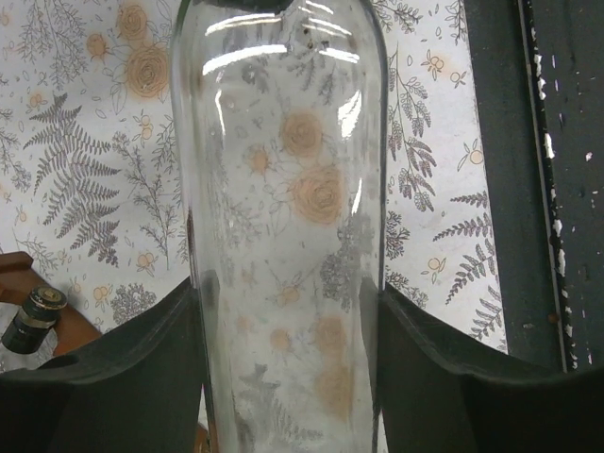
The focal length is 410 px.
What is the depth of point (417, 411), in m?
0.085
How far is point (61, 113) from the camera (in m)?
0.353
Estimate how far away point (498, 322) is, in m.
0.261
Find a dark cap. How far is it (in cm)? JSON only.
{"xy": [46, 301], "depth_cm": 32.7}
